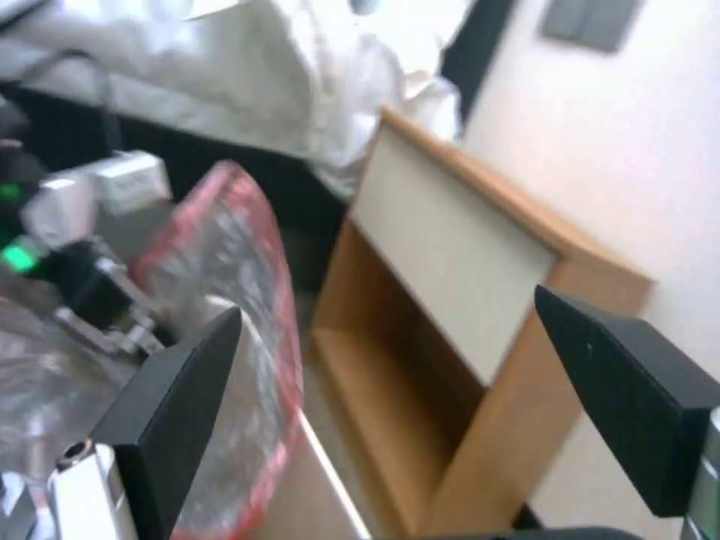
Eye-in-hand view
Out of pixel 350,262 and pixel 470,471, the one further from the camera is pixel 350,262.
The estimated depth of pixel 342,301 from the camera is 0.796 m.
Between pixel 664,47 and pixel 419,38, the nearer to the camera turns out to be pixel 664,47.
